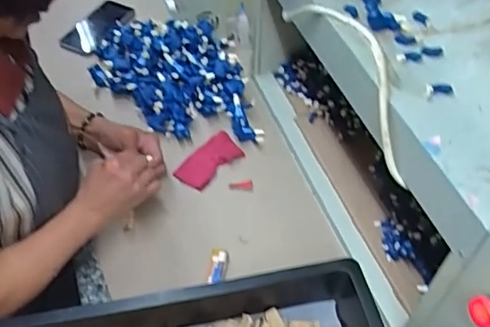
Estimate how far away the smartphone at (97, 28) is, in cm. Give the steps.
Opposite edges: (71, 51), (122, 4)
True span parallel to the image plane ≈ 14.3 cm
Apparent span = √((122 - 71)² + (51 - 4)²) = 69 px
Focal length ≈ 510 px
Distance from the camera = focal length · true span / apparent span = 510 · 14.3 / 69 = 105.7 cm
